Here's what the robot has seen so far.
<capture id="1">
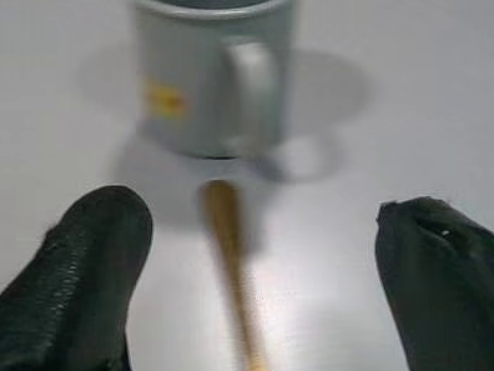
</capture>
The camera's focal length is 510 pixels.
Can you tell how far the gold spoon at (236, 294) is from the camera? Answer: 20.2 cm.
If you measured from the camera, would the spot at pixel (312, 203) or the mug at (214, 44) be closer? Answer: The mug at (214, 44).
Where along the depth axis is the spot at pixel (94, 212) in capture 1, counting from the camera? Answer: 8.5 cm.
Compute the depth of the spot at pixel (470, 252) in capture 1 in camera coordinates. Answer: 7.5 cm.
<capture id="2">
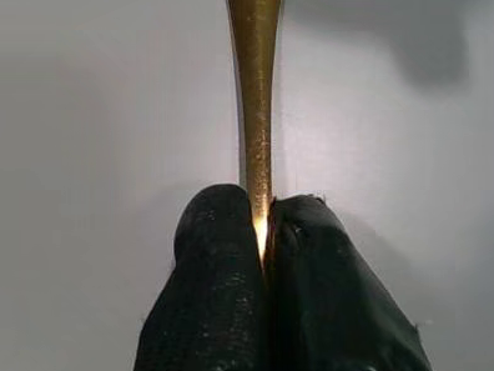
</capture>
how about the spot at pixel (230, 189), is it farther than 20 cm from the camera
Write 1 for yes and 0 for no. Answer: 0
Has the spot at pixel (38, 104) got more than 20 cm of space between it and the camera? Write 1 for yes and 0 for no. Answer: 0
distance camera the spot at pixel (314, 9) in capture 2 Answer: 13.2 cm.
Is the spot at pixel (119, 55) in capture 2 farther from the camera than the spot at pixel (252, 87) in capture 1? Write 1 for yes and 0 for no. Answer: 0
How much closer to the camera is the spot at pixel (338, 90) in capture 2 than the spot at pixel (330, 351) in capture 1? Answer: 6.4 cm.
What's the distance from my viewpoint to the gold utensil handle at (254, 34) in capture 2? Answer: 12.4 cm.
